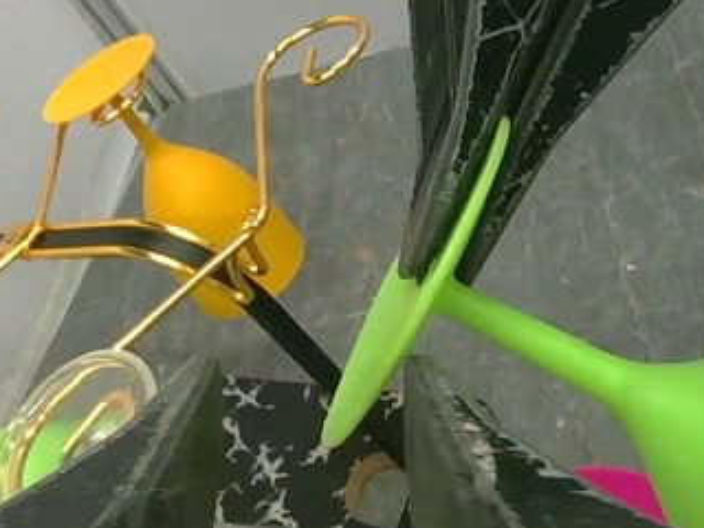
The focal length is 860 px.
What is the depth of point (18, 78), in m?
0.877
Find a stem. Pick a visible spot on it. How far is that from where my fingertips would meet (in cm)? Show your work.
Where the fingertips would meet: pixel (309, 371), depth ≈ 14.9 cm
Stem: pixel (586, 366), depth ≈ 17.0 cm
Ahead = object depth - fingertip depth = 17.0 - 14.9 = 2.1 cm
Right of the fingertips ≈ 5.5 cm
Down from the fingertips ≈ 0.2 cm
Distance = sqrt(ahead^2 + right^2 + down^2) = sqrt(2.1^2 + 5.5^2 + 0.2^2) = 5.9 cm
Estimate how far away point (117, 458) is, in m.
0.098
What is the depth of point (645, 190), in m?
0.617
